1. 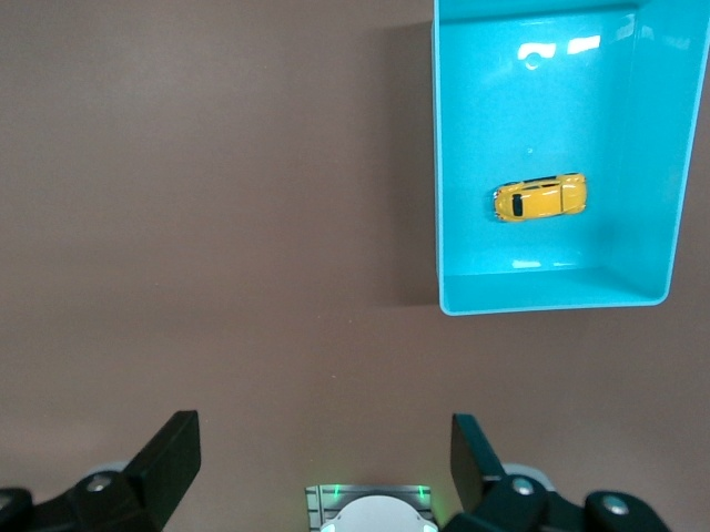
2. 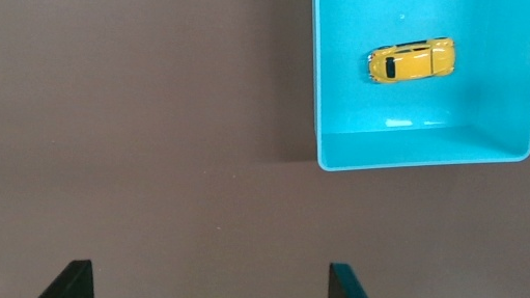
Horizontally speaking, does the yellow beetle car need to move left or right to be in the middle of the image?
left
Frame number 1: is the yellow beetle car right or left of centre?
right
